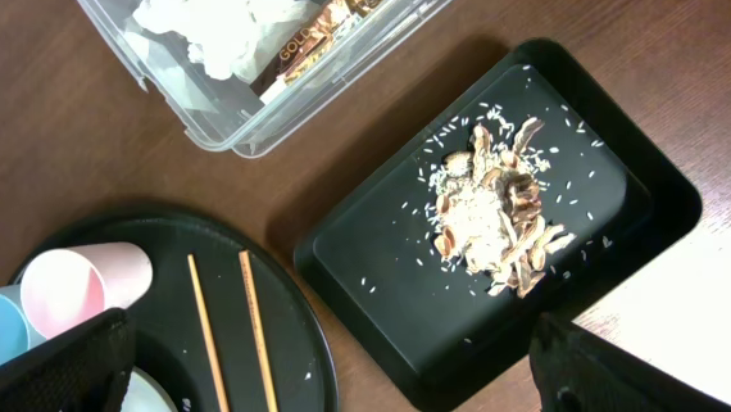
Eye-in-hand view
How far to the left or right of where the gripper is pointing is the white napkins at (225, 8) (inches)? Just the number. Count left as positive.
3.5
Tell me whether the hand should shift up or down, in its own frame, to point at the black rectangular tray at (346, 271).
down
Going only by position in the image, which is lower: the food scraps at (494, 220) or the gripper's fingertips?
The gripper's fingertips.
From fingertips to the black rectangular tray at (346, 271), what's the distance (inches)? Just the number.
11.4
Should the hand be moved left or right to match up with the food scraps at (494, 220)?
right
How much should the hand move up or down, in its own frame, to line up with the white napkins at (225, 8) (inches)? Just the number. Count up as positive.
2.3
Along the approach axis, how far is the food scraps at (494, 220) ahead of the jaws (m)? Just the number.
0.230
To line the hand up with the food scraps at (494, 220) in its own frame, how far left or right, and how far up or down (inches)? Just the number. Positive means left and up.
[-5.3, -4.1]
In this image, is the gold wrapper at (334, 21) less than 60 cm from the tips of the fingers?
Yes.
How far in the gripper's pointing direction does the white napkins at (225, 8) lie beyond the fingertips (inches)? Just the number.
11.7
